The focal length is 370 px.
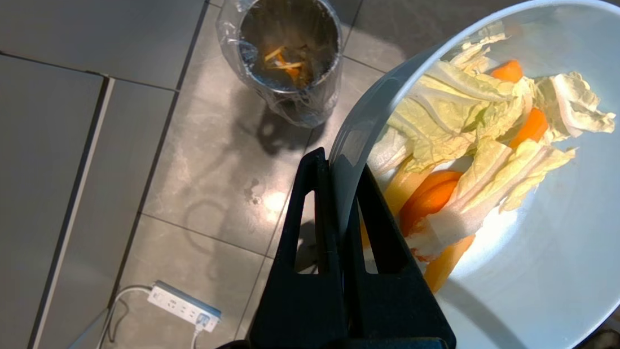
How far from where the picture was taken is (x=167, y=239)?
1.03m

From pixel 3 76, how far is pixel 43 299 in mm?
411

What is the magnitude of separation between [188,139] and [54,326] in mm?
523

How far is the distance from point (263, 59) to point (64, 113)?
489 millimetres

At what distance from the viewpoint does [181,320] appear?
3.542ft

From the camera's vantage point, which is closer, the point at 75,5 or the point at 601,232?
the point at 601,232

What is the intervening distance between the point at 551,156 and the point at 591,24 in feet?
0.14

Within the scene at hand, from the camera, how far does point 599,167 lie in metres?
0.15

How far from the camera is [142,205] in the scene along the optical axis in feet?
3.34

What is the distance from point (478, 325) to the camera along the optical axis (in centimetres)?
16.6

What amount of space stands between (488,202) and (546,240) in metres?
0.07

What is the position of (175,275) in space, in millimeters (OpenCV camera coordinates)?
(-395, 295, 1055)

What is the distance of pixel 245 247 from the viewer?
3.462 feet

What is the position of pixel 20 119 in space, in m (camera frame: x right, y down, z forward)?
(-0.321, -0.061, 0.396)

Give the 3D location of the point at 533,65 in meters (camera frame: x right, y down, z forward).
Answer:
(0.070, -0.034, 0.116)

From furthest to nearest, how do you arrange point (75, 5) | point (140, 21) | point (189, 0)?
point (189, 0) → point (140, 21) → point (75, 5)

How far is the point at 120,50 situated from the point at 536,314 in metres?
0.61

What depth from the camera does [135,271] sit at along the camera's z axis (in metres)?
1.04

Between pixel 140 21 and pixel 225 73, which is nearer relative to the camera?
pixel 140 21

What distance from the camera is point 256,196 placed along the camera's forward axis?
3.388ft

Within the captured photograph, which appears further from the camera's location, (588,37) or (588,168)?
(588,168)

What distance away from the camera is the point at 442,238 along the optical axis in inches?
4.56

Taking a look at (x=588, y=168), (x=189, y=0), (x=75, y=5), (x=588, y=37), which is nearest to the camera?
(x=588, y=37)
